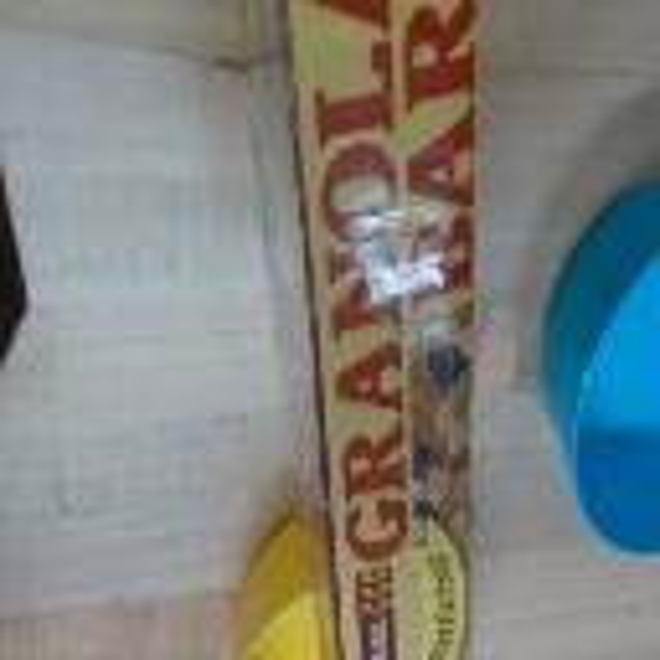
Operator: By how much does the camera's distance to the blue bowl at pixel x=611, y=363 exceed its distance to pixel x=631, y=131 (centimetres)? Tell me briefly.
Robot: About 4 centimetres.
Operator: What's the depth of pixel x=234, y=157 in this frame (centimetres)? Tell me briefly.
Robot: 22 centimetres, roughly.
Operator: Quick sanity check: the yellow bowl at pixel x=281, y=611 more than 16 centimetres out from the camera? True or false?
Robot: true
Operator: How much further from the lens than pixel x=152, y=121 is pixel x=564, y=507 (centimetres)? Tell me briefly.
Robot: 11 centimetres.
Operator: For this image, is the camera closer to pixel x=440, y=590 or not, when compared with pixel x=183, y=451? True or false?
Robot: true
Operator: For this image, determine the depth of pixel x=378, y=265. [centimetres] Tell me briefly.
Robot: Close to 11 centimetres.
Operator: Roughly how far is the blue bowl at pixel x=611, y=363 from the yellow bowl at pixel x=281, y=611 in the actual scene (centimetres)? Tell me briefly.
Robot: Roughly 17 centimetres.
